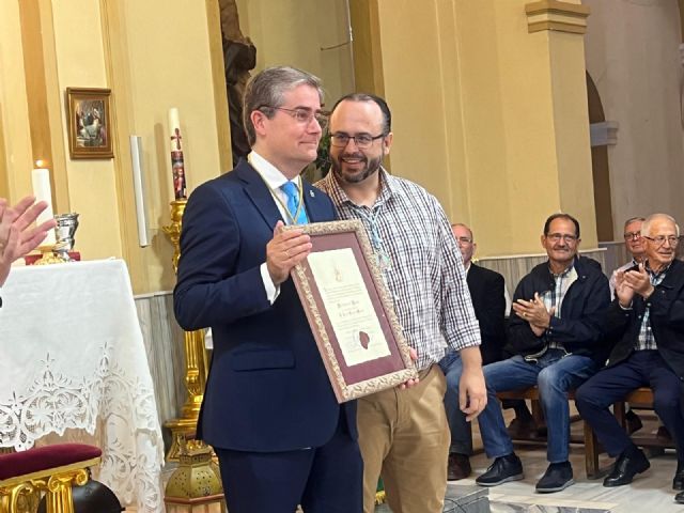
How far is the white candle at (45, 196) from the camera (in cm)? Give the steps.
Opposite edges: (39, 168), (48, 246)
Physical size ≈ 26.5 cm
Size in the image = sqrt((48 - 39)^2 + (246 - 168)^2) = 79 px
Focal length ≈ 1170 px
Distance = focal length * physical size / size in the image = 1170 * 26.5 / 79 = 392.5 cm
